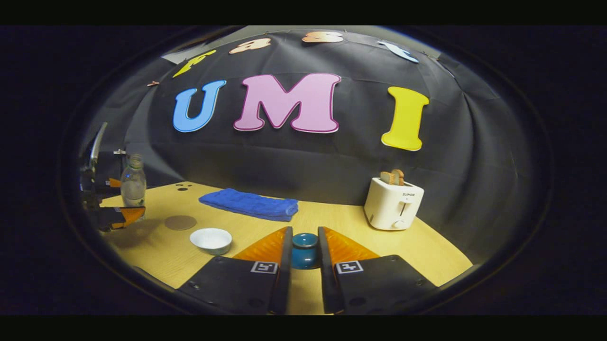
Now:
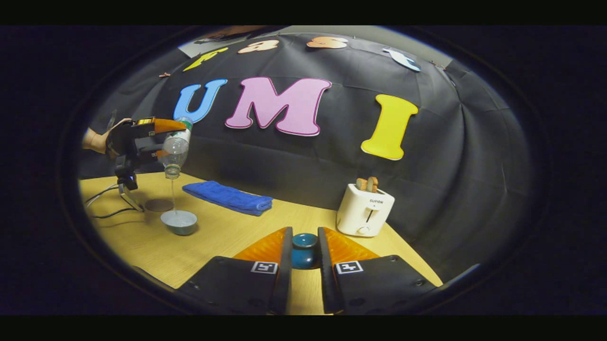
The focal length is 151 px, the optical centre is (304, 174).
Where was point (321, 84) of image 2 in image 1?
[330, 78]
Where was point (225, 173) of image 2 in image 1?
[241, 179]
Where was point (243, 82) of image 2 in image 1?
[244, 82]
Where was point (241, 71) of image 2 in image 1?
[239, 70]
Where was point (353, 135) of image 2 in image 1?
[372, 128]
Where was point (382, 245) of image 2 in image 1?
[413, 237]
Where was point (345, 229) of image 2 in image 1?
[380, 225]
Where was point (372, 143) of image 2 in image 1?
[392, 135]
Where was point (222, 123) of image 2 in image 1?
[230, 127]
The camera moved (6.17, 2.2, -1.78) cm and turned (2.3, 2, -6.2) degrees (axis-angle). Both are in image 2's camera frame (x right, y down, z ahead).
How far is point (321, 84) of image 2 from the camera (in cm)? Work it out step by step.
Same point in image 1: (330, 78)
Lens distortion: too large to triangulate
Depth by eye ≈ 50.8 cm
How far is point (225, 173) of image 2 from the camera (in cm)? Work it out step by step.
Same point in image 1: (241, 179)
Lens distortion: too large to triangulate
Depth by eye ≈ 60.6 cm
